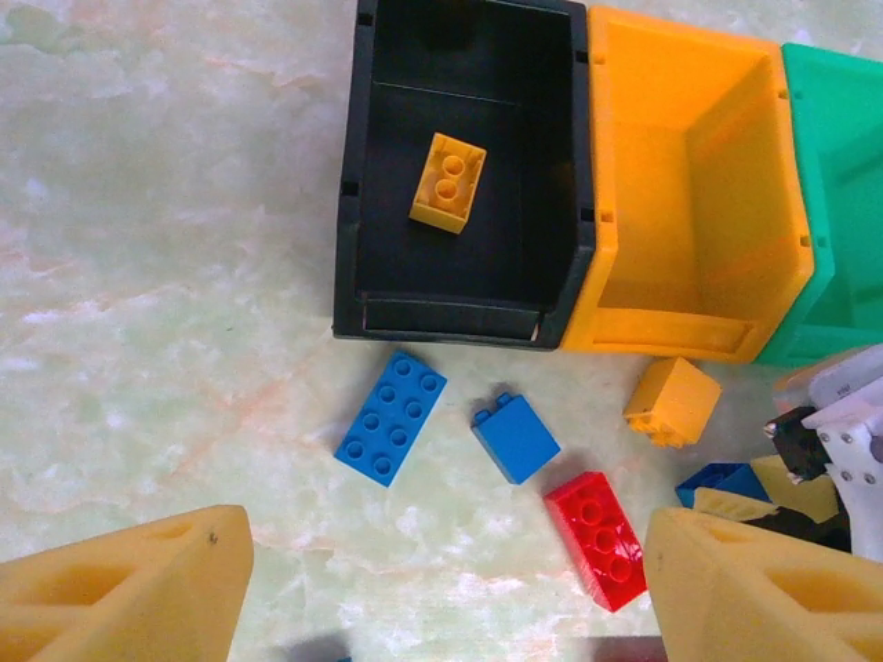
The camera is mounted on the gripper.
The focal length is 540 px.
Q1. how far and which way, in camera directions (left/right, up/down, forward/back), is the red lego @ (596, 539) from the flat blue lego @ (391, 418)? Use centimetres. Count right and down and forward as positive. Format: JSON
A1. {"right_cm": 10.9, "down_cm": 6.7, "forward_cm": 0.9}

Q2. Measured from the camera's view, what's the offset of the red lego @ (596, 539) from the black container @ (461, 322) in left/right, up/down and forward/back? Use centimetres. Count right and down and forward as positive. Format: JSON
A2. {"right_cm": 7.3, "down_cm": 11.6, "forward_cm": 0.9}

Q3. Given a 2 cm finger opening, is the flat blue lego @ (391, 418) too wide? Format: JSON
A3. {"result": true}

